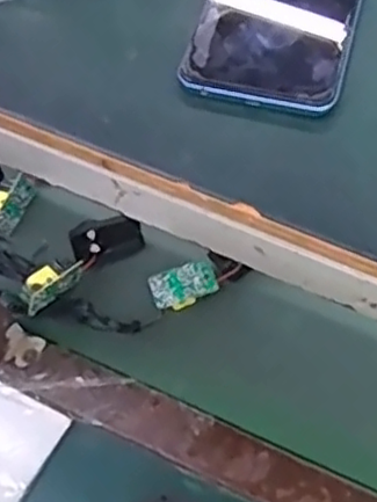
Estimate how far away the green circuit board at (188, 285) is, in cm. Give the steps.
Endpoints: (152, 298), (217, 275)
Physical span: about 7.0 cm
Span in pixels = sqrt((217 - 152)^2 + (298 - 275)^2) = 69 px
Focal length: about 750 px
Distance from the camera = focal length * physical span / span in pixels = 750 * 7.0 / 69 = 76.1 cm
